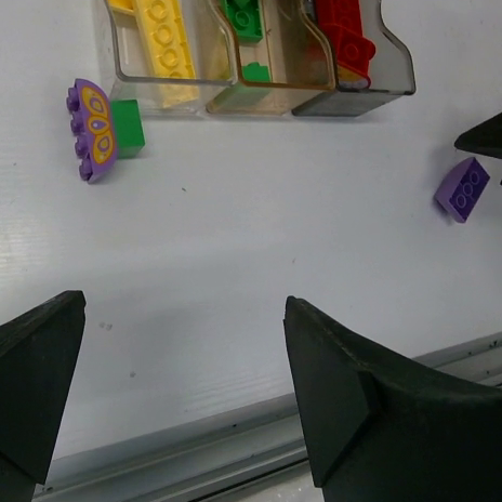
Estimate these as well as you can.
Q: If the image is read out row by row starting from the top, is the purple rounded lego seen at column 460, row 192 reached before the small green brick seen at column 126, row 110?
A: no
Q: If the small green brick seen at column 126, row 110 tows the purple rounded lego seen at column 460, row 192 behind it, which way is the pair heading in the image, right or left?
A: left
Q: If the image were mirrored left-to-right, which side would the purple rounded lego seen at column 460, row 192 be on relative to the small green brick seen at column 126, row 110, right or left?
A: left
